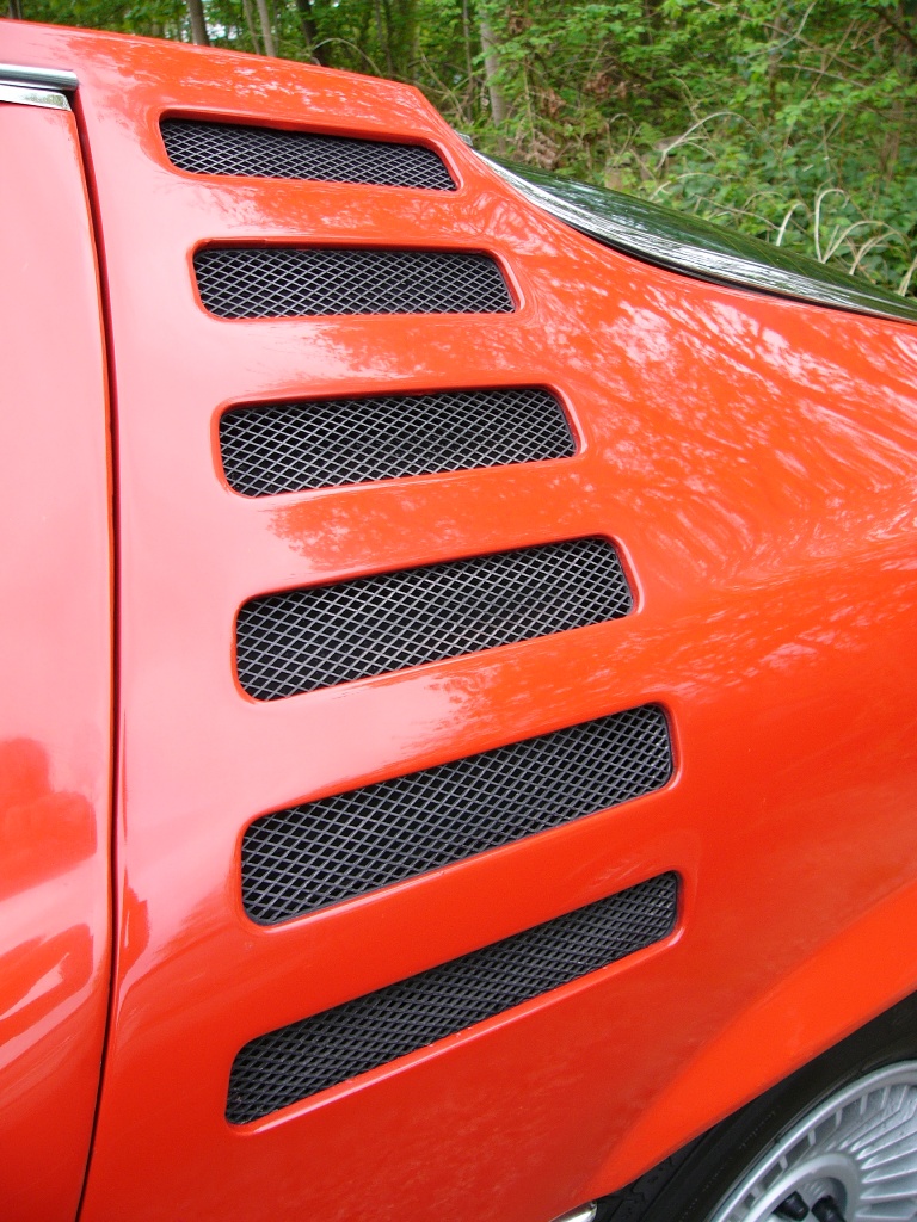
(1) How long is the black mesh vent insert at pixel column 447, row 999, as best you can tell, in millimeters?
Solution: 300 mm
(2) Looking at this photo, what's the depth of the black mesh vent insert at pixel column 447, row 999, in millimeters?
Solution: 968 mm
